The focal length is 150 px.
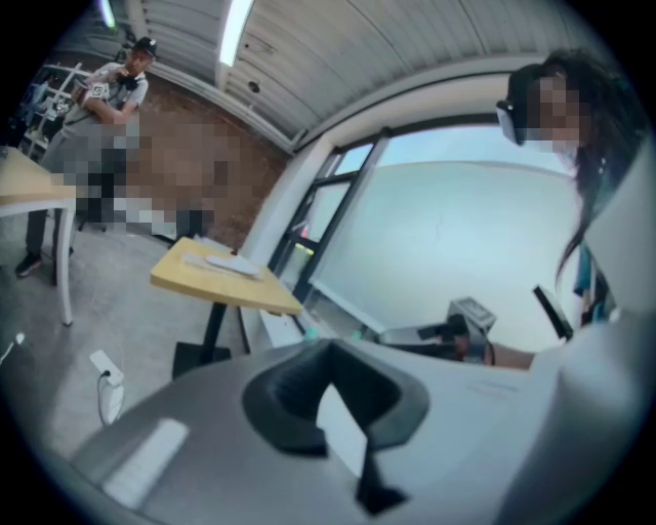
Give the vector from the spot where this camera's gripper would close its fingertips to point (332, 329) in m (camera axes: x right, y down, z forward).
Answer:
(0.018, 0.509, 1.138)

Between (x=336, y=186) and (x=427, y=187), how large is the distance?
113.8 centimetres

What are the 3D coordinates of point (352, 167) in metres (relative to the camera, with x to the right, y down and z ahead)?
(0.284, -1.210, 1.748)

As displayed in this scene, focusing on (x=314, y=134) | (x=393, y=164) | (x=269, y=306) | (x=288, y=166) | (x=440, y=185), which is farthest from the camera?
(x=288, y=166)

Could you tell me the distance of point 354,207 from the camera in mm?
1377

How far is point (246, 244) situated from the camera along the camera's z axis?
8.255 ft

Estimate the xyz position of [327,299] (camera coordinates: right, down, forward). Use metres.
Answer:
(-0.018, 0.323, 1.342)

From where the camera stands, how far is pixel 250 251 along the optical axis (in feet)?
6.695

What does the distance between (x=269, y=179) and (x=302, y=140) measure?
961mm

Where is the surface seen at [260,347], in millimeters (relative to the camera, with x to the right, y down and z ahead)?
(-485, 592, 960)

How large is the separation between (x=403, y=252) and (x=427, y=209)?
13.21 inches

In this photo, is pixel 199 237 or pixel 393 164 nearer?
pixel 393 164

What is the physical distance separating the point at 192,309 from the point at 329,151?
8.641ft

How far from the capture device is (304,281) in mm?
1333

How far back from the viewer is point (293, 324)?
121.5 cm

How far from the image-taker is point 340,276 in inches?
48.53

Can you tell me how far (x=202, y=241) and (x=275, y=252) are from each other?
61.72 inches

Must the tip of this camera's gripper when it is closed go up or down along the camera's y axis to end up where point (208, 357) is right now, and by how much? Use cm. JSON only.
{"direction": "down", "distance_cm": 53.3}

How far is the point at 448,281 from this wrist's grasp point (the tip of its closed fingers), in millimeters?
843

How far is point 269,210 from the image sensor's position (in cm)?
217.3

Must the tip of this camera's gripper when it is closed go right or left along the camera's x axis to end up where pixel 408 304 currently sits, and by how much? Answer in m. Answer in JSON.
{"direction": "right", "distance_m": 0.440}

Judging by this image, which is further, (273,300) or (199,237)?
(199,237)

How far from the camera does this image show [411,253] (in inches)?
34.80

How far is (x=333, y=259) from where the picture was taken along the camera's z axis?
1347mm

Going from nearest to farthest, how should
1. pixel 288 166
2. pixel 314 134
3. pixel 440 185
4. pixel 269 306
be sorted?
pixel 269 306
pixel 440 185
pixel 314 134
pixel 288 166

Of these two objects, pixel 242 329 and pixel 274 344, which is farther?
pixel 242 329

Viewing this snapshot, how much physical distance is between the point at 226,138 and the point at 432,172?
10.305ft
